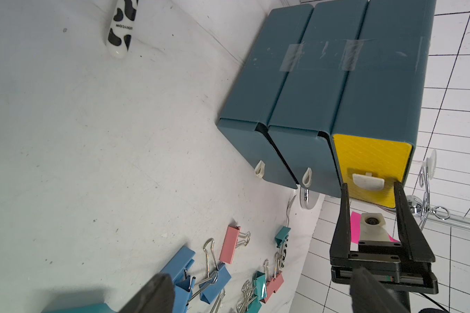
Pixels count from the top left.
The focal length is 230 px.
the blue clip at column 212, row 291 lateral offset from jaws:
left: 6.3cm
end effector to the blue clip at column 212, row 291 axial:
15.7cm
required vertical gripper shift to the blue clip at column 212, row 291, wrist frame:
down: 24.4cm
